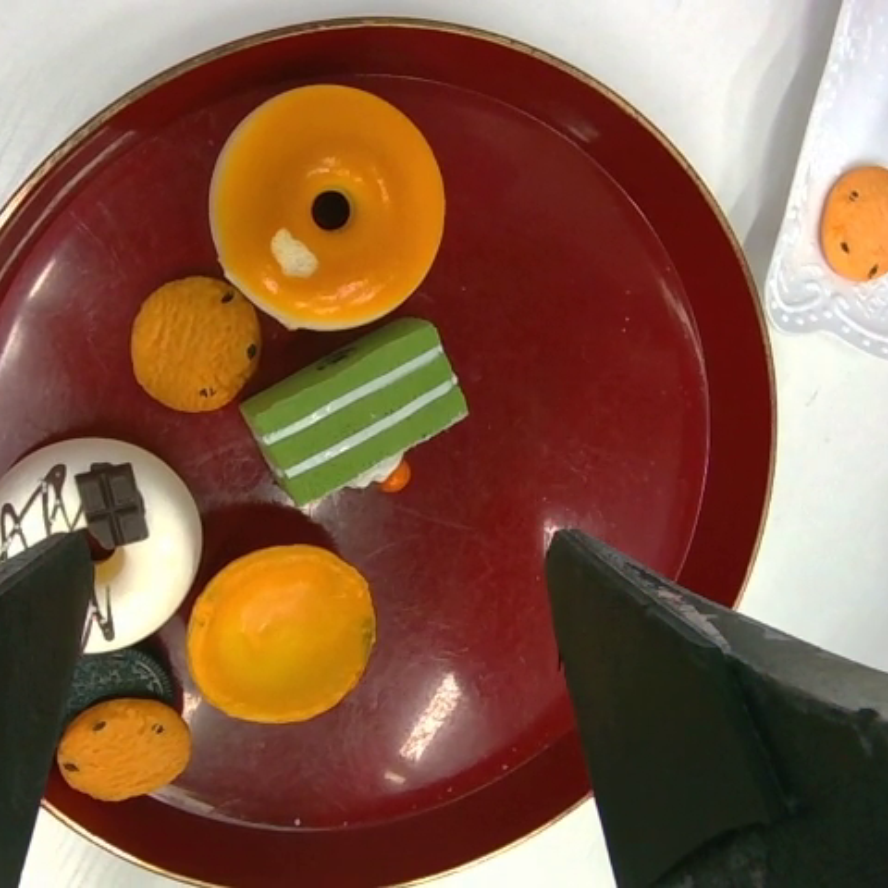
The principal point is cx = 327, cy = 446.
Relative to the camera, where is the orange donut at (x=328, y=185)? Axes are x forward, y right, z up; units are centimeters.
[23.0, 0.0, 7.5]
Compute the position of the small chip cookie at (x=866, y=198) relative to the camera in centimeters. Axis convention: x forward, y right, z up.
[30.6, 20.8, 9.6]
Find the displacement vector from the gripper fingertips to the green striped cake, in centimeters, with components along the camera axes, x forward, y right, z up.
[10.0, 1.4, 3.2]
